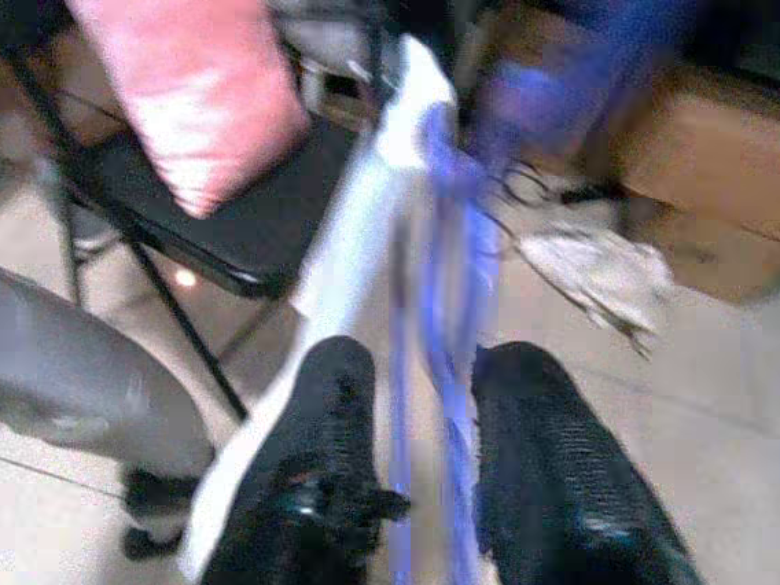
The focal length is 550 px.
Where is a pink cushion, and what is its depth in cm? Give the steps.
Position in the image: (198, 67)
Edges: (127, 113), (274, 35)
Size in the image = sqrt((274 - 127)**2 + (113 - 35)**2) = 166 px
Actual size ~ 22.9 cm
Distance = focal length * actual size / size in the image = 550 * 22.9 / 166 = 75.9 cm
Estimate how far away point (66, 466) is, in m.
0.911
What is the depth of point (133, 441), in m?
0.457
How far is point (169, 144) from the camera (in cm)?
72.3
